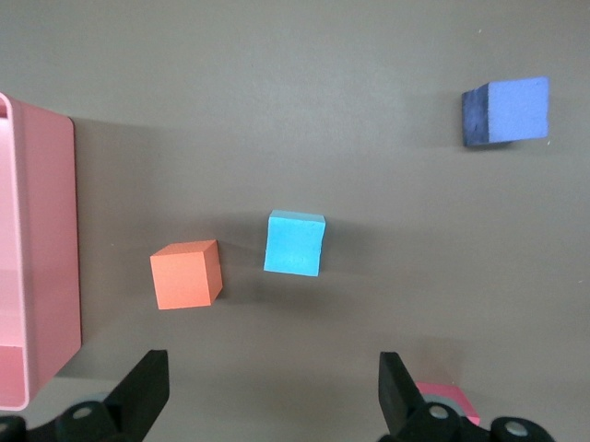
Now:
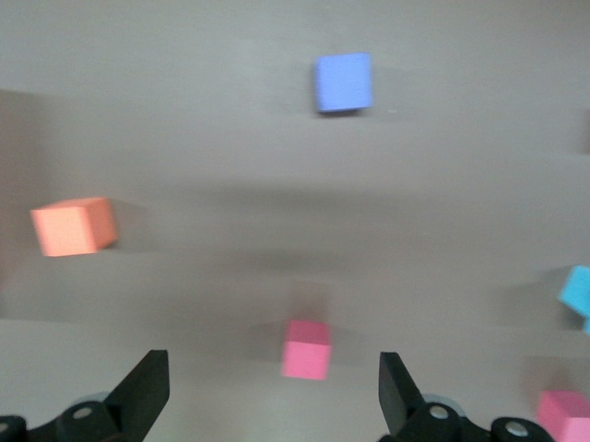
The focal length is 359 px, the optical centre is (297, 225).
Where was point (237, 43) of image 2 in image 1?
[377, 70]
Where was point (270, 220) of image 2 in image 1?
[402, 267]
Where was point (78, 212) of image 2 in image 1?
[199, 258]
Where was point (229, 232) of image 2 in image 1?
[353, 280]
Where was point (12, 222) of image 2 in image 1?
[107, 267]
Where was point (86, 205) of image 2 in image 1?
[203, 250]
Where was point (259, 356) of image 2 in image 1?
[377, 427]
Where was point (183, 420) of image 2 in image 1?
out of view
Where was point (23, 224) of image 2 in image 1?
[119, 270]
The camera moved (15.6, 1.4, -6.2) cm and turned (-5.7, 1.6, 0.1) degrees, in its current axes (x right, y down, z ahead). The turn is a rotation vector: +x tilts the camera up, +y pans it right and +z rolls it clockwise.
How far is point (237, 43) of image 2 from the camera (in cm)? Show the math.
Match in image 1: (377, 70)
Lens distortion: small
With the camera's turn undone = (377, 70) rotated by (5.7, -1.6, -0.1) degrees = (370, 27)
Shift in x = 370 - 237 = 133 px
Pixels from centre = 370 - 297 = 73 px
Depth = (focal length * move right - pixels from centre * move ahead) / shift = (359 * 15.6 - 73 * (-6.2)) / 133 = (5600.4 - (-452.6)) / 133 = 6053 / 133 = 45.5 cm
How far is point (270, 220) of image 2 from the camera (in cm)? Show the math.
Match in image 1: (402, 267)
Lens distortion: small
With the camera's turn undone = (402, 267) rotated by (5.7, -1.6, -0.1) degrees = (391, 231)
Shift in x = 391 - 270 = 121 px
Pixels from centre = 391 - 297 = 94 px
Depth = (focal length * move right - pixels from centre * move ahead) / shift = (359 * 15.6 - 94 * (-6.2)) / 121 = (5600.4 - (-582.8)) / 121 = 6183.2 / 121 = 51.1 cm
